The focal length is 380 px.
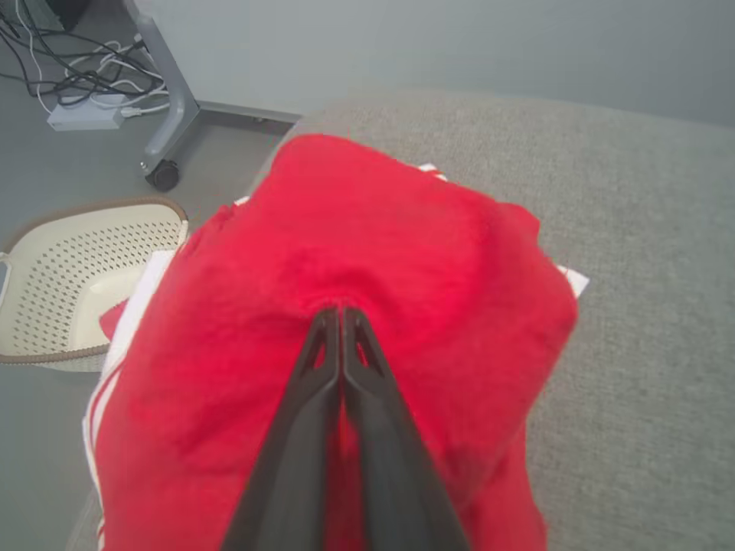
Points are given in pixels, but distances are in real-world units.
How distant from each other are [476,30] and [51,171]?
3.009ft

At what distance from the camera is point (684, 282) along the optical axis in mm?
185

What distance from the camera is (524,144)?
0.249 metres

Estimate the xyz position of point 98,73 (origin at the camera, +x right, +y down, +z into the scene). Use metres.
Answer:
(-0.706, -0.533, 0.951)

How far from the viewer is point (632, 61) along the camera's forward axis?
18.45 inches

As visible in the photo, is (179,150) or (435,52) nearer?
(435,52)

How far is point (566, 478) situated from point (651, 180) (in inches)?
6.98

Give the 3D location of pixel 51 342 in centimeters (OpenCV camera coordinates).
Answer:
(-50.2, 10.6, 55.7)

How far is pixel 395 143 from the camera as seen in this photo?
0.261 m

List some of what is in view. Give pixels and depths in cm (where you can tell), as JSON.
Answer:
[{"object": "cream perforated basket", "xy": [64, 283], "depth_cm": 60.3}, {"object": "wheeled frame leg", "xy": [164, 138], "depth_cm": 73.1}, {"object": "garment", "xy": [393, 252]}]

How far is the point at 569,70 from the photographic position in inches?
19.76

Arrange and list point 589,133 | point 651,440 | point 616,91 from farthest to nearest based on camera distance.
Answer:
point 616,91 → point 589,133 → point 651,440

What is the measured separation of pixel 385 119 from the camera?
281 mm

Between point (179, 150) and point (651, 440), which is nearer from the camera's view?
point (651, 440)

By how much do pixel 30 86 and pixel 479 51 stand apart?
119.2 centimetres

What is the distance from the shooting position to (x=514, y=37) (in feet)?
1.606

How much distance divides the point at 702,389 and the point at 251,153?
0.791 meters

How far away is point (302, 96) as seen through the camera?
67.4 centimetres
